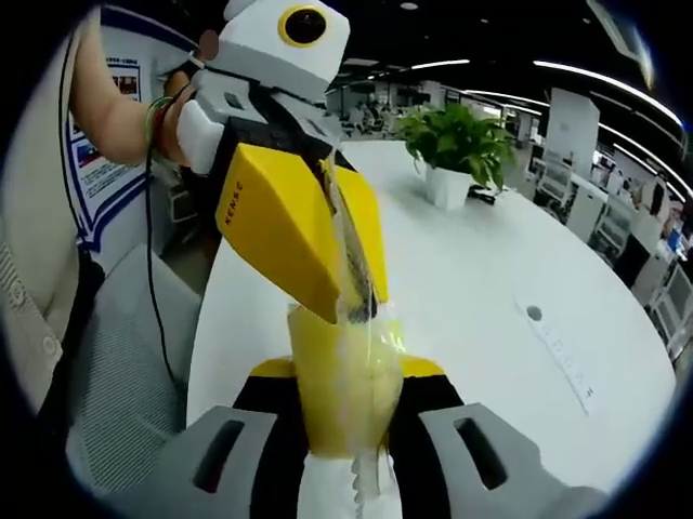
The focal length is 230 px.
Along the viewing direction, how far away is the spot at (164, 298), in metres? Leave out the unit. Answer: 0.28
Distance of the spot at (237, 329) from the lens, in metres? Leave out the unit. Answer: 0.33
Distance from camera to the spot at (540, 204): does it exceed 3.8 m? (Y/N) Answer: N
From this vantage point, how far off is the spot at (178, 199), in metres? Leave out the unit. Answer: 1.52
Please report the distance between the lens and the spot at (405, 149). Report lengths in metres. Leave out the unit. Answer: 1.41
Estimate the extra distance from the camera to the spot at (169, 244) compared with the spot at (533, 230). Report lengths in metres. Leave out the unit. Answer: 1.06
